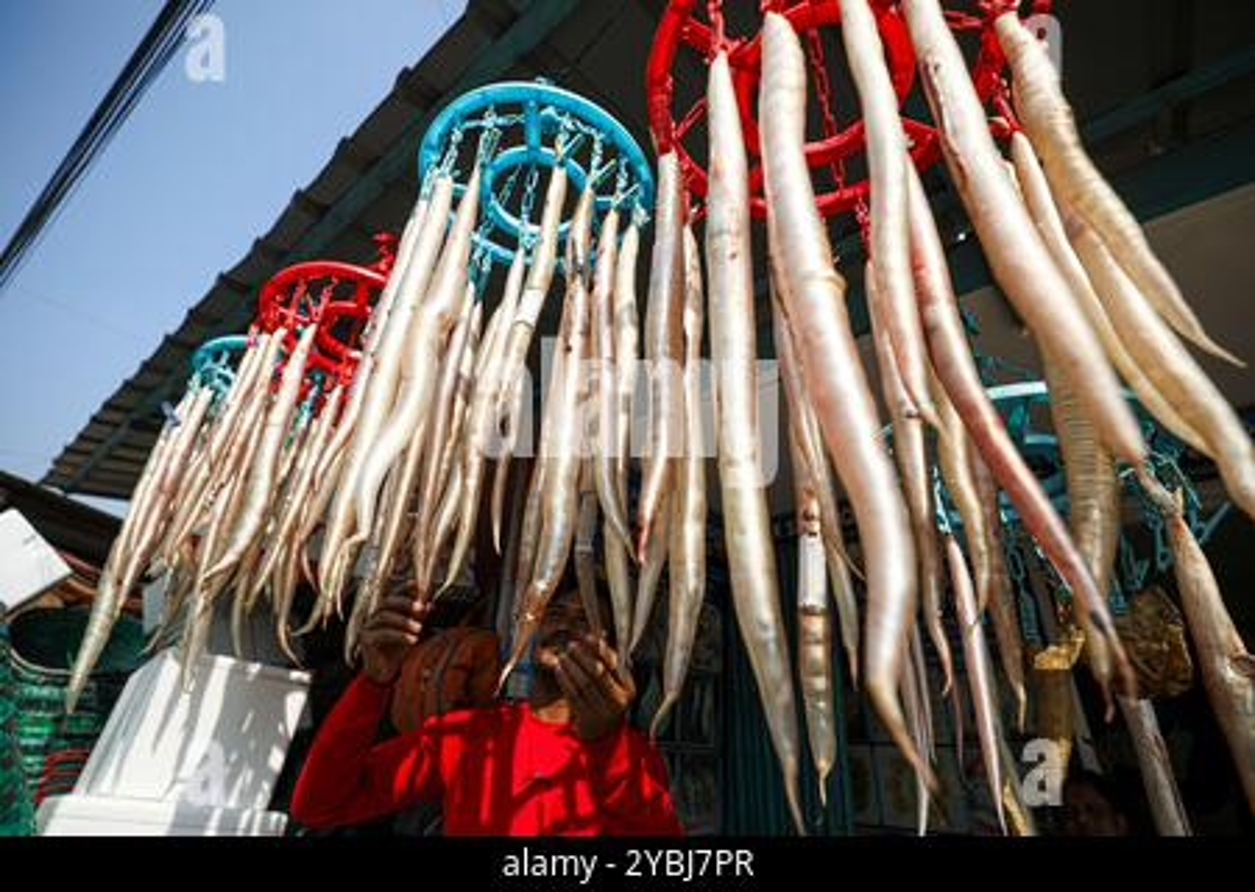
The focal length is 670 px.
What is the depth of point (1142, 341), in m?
0.477
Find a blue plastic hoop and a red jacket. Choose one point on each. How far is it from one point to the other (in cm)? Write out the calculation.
Blue plastic hoop: pixel (536, 151), depth ≈ 106.1 cm
Red jacket: pixel (483, 773), depth ≈ 119.8 cm
Offset in the image plane ≈ 106.4 cm
Depth offset = 119.8 − 106.1 = 13.7 cm
Distance = √(offset in the image plane² + depth offset²) = √(106.4² + 13.7²) = 107.3 cm
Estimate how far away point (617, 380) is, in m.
0.722
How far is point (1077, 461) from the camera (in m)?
0.547
